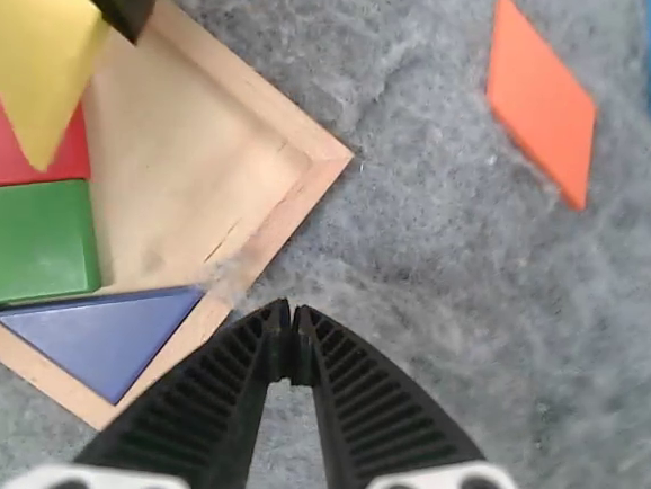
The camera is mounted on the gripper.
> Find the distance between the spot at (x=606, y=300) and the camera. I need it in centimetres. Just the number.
18.6
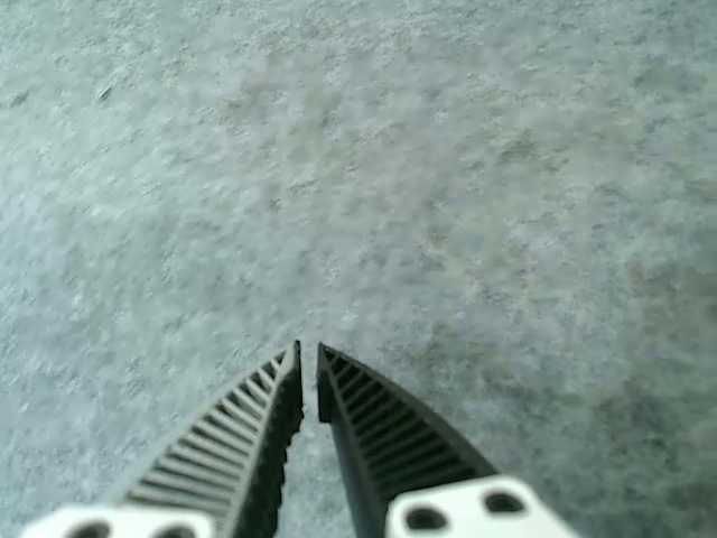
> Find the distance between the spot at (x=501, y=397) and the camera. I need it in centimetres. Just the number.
17.1
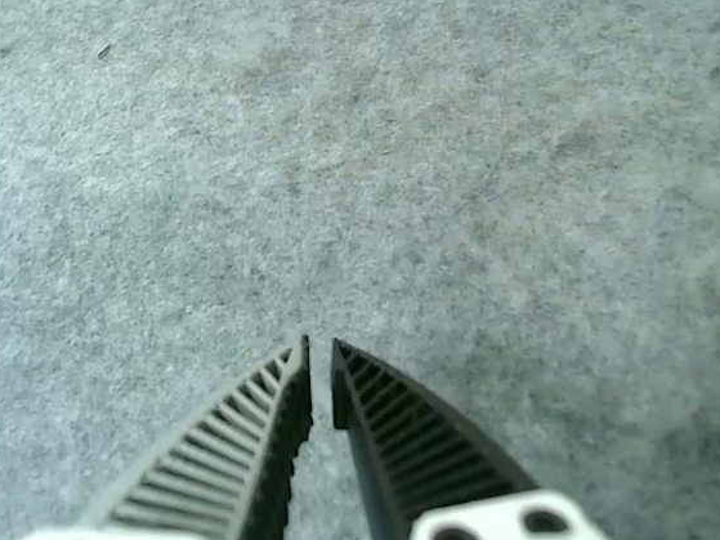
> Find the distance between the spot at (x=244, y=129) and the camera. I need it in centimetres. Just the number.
19.0
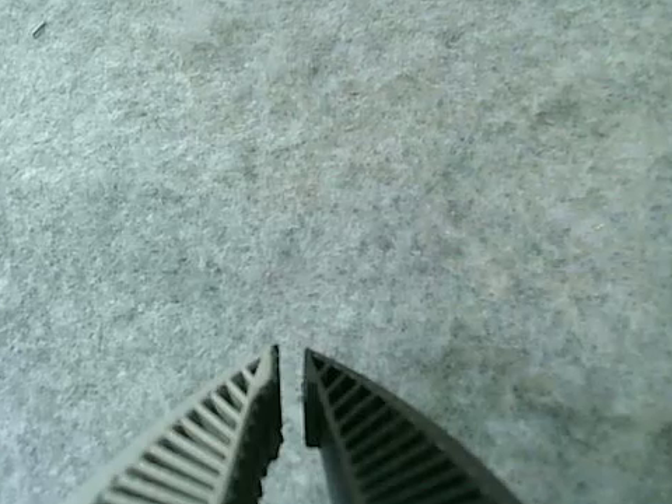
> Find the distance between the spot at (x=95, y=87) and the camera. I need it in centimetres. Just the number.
20.0
